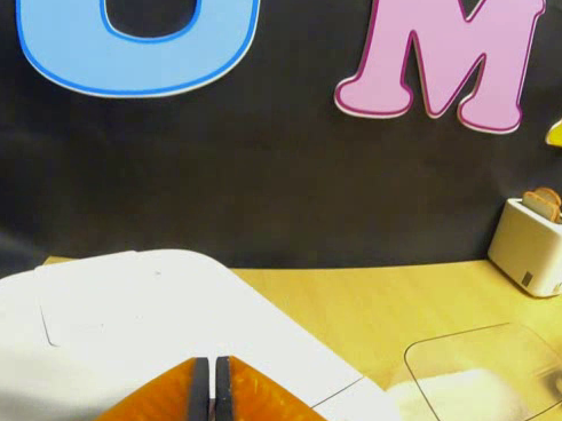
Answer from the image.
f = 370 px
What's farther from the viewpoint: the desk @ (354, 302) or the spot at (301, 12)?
The desk @ (354, 302)

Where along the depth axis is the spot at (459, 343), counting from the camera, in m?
About 0.468 m

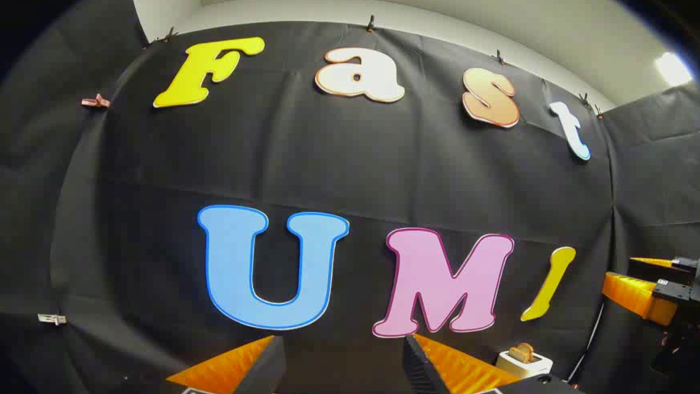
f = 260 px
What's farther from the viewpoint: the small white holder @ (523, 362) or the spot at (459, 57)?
The spot at (459, 57)

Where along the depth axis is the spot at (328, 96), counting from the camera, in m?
About 0.593 m

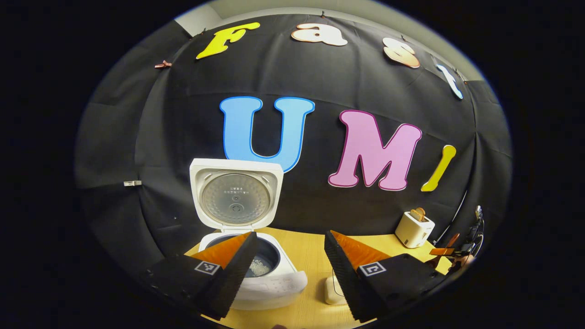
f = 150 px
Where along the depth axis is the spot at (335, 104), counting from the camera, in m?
About 0.437 m

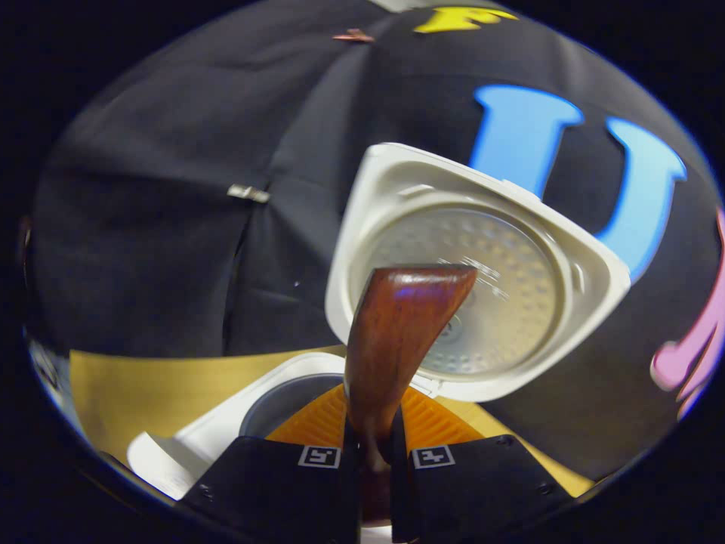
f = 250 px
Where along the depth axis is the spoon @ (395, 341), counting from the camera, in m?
About 0.073 m

